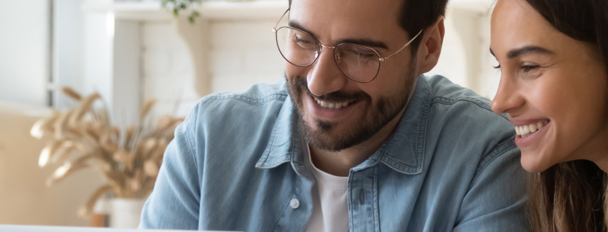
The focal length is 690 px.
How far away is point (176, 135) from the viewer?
1203mm

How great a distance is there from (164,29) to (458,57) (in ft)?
2.84

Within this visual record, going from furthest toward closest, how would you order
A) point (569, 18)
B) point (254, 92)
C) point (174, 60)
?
point (174, 60) > point (254, 92) > point (569, 18)

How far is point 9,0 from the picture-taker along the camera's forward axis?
2107mm

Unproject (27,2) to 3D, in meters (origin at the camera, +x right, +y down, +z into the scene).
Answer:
(-0.85, -0.35, 2.10)

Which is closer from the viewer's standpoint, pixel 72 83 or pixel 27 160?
pixel 27 160

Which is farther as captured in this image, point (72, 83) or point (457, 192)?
point (72, 83)

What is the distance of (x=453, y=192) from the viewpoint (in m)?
1.04

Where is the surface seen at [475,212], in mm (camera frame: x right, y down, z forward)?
(248, 139, 997)

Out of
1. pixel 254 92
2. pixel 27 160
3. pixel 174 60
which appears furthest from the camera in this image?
pixel 174 60

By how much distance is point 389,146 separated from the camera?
110 centimetres

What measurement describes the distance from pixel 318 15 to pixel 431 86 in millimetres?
303

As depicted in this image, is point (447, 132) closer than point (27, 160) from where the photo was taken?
Yes

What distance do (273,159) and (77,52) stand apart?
3.96 feet

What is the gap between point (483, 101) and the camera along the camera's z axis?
3.80 feet

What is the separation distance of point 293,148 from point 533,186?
1.24 feet

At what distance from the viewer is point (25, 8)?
2101 millimetres

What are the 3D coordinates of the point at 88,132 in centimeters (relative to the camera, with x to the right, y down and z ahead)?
(-52, 4, 167)

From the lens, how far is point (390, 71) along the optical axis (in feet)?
3.53

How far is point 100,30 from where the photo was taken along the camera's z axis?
2081mm

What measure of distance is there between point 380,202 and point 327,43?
0.26 m

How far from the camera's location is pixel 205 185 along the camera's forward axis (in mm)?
1126

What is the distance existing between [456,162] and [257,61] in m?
1.05
